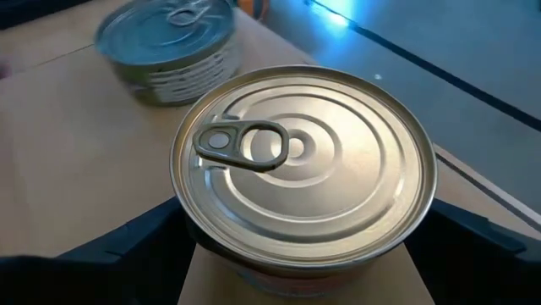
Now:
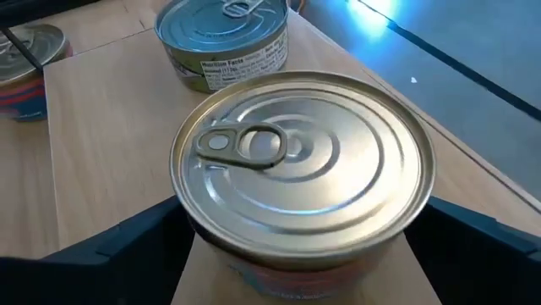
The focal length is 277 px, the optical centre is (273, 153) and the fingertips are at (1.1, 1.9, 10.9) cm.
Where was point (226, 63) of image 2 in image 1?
[175, 74]
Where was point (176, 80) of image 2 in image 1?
[124, 95]
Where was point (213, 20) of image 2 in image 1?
[157, 31]
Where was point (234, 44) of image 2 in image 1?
[181, 53]
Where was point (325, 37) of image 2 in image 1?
[281, 40]
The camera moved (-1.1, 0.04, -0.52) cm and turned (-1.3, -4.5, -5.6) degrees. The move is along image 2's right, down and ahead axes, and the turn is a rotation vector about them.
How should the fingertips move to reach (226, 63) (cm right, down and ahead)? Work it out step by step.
Same point in image 1: (175, 74)
Lens distortion: small
With the camera's turn undone = (175, 74) rotated by (1.3, 4.5, 5.6) degrees = (206, 61)
Parallax in x = 206 − 226 = -20 px
Pixels from centre = 206 − 273 = -67 px
Depth = (focal length × move right − pixels from centre × move ahead) / parallax = (277 × (-1.1) − (-67) × (-0.52)) / (-20) = (-304.7 − 34.84) / (-20) = -339.54 / (-20) = 17.0 cm
Right of the camera = (x − centre x) × depth / focal length = (226 − 273) × 17.0 / 277 = -2.9 cm
Down from the camera = (y − centre y) × depth / focal length = (63 − 153) × 17.0 / 277 = -5.5 cm
Offset = (right, down, depth) − fingertips = (-2.9, -5.5, 17.0) − (1.1, 1.9, 10.9) = (-4.0, -7.4, 6.1) cm
Would closing now pinch that exact spot? no
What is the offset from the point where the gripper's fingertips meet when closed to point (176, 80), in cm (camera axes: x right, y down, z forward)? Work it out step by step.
Same point in image 1: (124, 95)
Lens distortion: small
With the camera's turn undone = (124, 95) rotated by (1.3, 4.5, 5.6) degrees = (157, 78)
Parallax in x = 157 − 176 = -19 px
Pixels from centre = 157 − 273 = -116 px
Depth = (focal length × move right − pixels from centre × move ahead) / parallax = (277 × (-1.1) − (-116) × (-0.52)) / (-19) = (-304.7 − 60.32) / (-19) = -365.02 / (-19) = 19.2 cm
Right of the camera = (x − centre x) × depth / focal length = (176 − 273) × 19.2 / 277 = -6.7 cm
Down from the camera = (y − centre y) × depth / focal length = (80 − 153) × 19.2 / 277 = -5.1 cm
Offset = (right, down, depth) − fingertips = (-6.7, -5.1, 19.2) − (1.1, 1.9, 10.9) = (-7.8, -7.0, 8.3) cm
Would closing now pinch that exact spot? no
